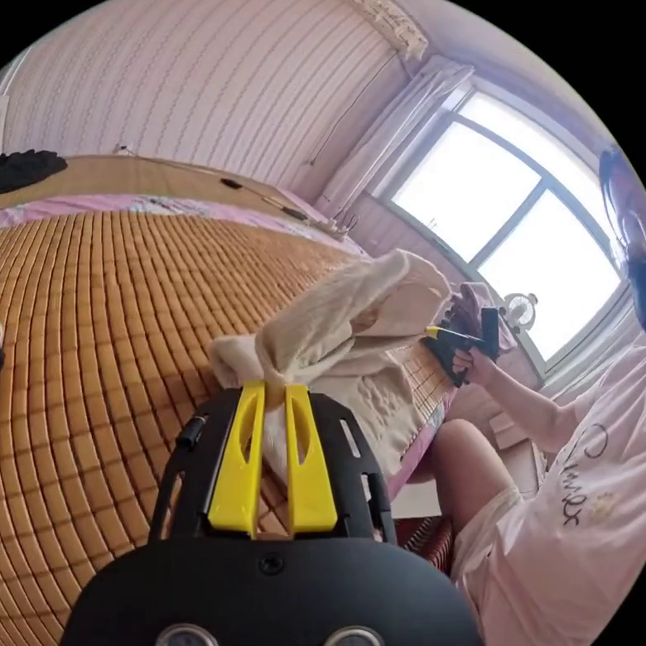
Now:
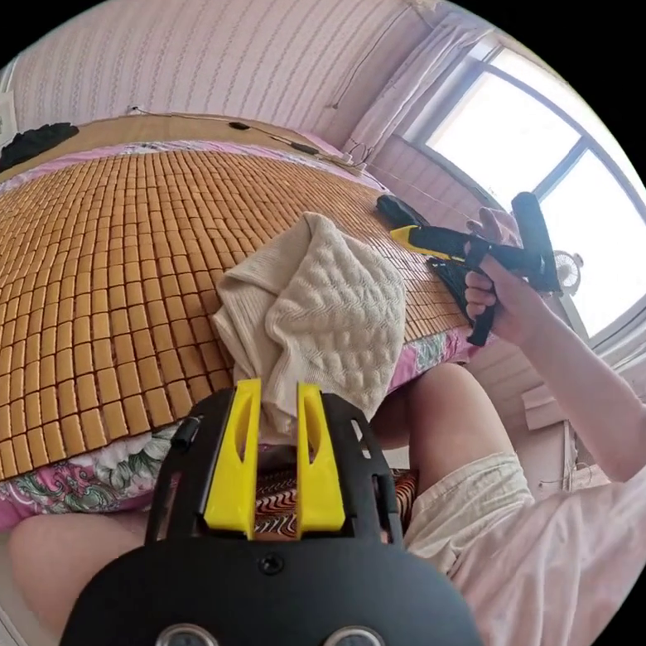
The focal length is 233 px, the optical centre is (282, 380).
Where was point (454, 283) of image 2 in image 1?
[443, 356]
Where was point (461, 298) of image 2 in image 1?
[447, 363]
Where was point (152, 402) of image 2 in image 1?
hidden
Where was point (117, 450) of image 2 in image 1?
hidden
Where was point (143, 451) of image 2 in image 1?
hidden
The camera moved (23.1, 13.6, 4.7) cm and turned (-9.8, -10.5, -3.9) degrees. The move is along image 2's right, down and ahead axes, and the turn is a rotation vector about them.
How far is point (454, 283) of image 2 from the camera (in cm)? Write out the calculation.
In image 1: (443, 356)
Lens distortion: too large to triangulate
Estimated depth ≈ 65.8 cm
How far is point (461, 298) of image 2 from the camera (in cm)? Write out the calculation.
In image 1: (447, 363)
Lens distortion: too large to triangulate
Estimated depth ≈ 65.0 cm
